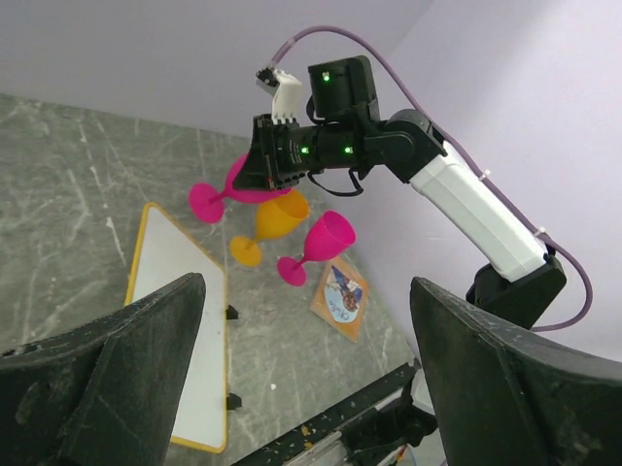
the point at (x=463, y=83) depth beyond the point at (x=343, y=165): 40.9 cm
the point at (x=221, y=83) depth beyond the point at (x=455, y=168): 43.2 cm
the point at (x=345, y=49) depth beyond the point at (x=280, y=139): 42.7 cm
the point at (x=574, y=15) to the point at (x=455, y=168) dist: 58.7 cm
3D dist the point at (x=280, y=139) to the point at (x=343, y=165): 9.1 cm
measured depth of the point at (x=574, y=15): 72.7 cm
